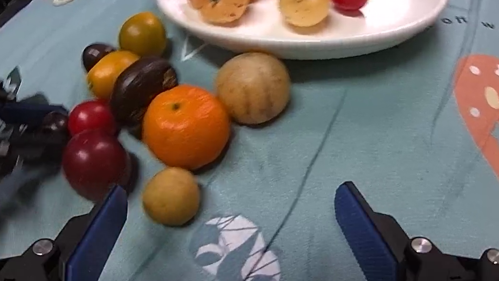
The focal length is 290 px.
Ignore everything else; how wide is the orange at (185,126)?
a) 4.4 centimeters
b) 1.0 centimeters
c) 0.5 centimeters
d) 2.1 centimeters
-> a
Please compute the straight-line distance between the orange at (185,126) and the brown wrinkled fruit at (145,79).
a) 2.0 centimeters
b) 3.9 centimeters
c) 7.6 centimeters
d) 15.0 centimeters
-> b
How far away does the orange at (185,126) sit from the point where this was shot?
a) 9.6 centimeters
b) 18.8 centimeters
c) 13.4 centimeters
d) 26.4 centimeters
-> c
